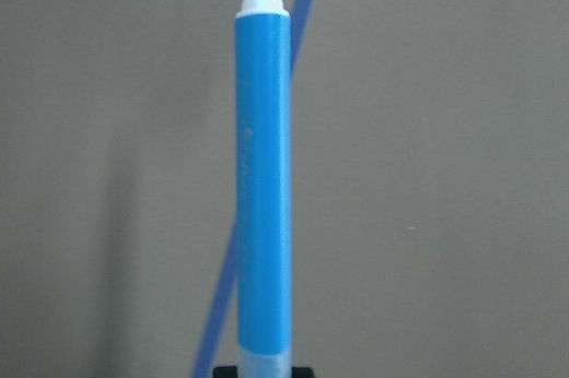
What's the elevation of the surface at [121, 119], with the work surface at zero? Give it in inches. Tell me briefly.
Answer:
Its height is 0.0 inches.
